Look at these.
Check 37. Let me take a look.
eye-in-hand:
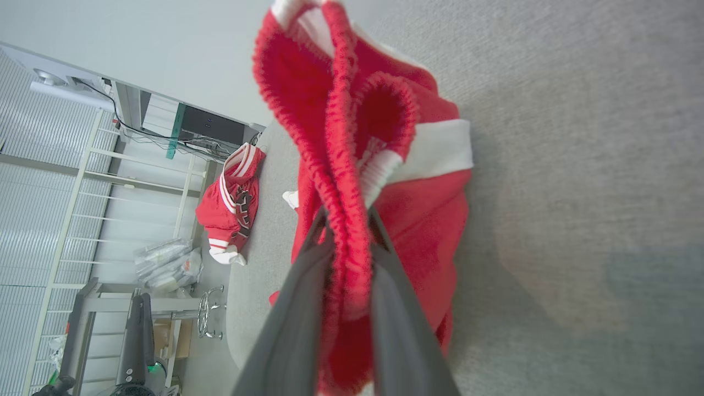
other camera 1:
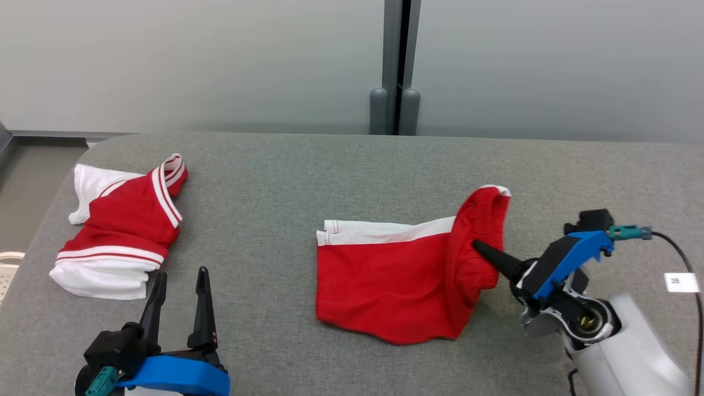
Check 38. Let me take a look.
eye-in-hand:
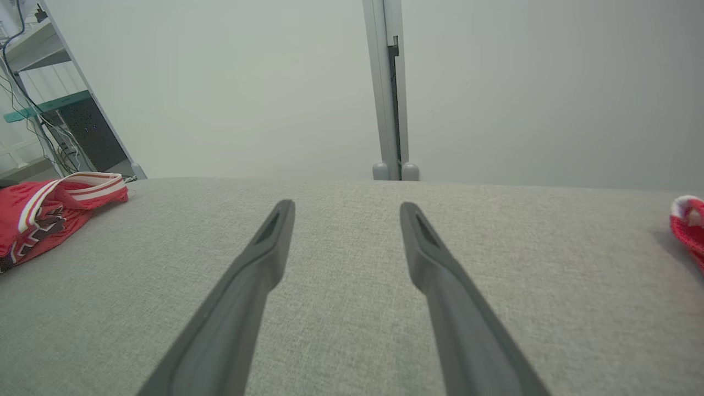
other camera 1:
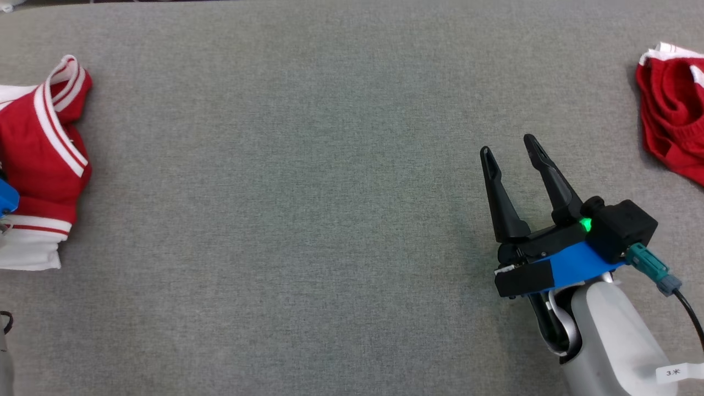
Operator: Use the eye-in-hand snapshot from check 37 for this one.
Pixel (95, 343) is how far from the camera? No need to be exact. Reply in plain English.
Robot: Around 216 cm.
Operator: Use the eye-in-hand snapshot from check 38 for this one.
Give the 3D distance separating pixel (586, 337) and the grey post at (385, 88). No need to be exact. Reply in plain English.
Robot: About 51 cm.
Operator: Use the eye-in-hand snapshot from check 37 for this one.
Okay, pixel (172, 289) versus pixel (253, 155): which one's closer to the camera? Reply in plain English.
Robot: That's pixel (253, 155).
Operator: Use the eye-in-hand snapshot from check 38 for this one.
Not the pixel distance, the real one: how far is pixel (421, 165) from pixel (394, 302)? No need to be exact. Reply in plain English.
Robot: I get 48 cm.
